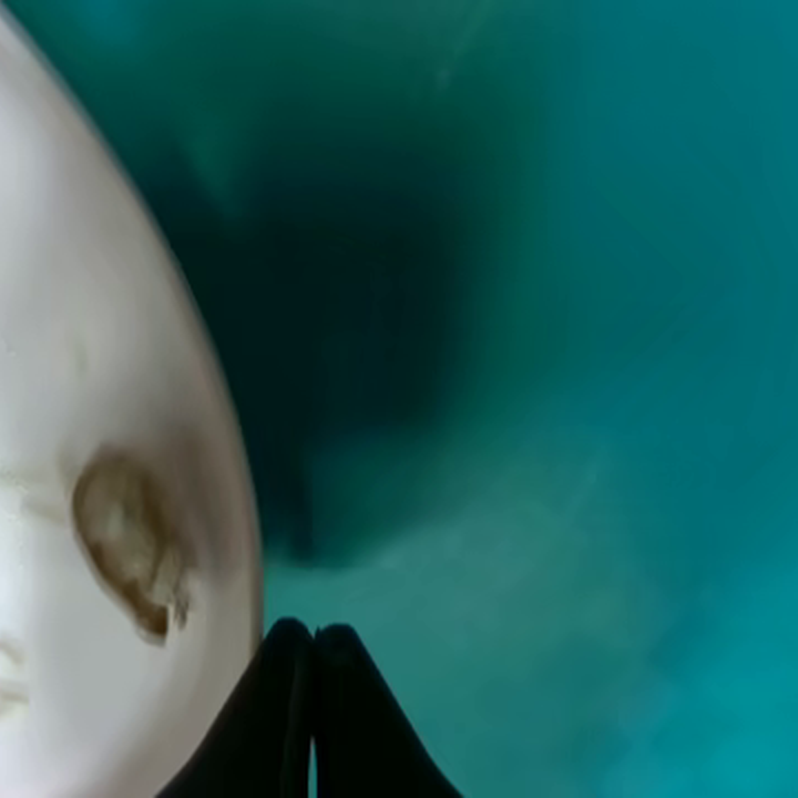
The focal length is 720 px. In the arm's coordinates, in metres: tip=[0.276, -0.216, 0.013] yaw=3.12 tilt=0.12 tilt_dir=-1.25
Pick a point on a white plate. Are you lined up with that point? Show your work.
White plate: pixel (18, 313)
Spot straight below the gripper: (313, 593)
Error right in the image ≈ -0.037 m
Error up in the image ≈ 0.043 m
Image right, in the arm's axes = (cos(yaw), sin(yaw)) = (cos(3.12), sin(3.12)) = (-1.000, 0.022)
Image up, in the arm's axes = (-sin(yaw), cos(yaw)) = (-0.022, -1.000)
Move = error right × image right + error up × image up = -0.037 × (-1.000, 0.022) + 0.043 × (-0.022, -1.000) = (0.036, -0.044) m
New position = tip + move = (0.276, -0.216) + (0.036, -0.044) = (0.312, -0.260) m
Distance to move = √(0.036² + (-0.044)²) = 0.057 m
Lined up (within 0.02 m)? 0.057 ≥ 0.02, so no
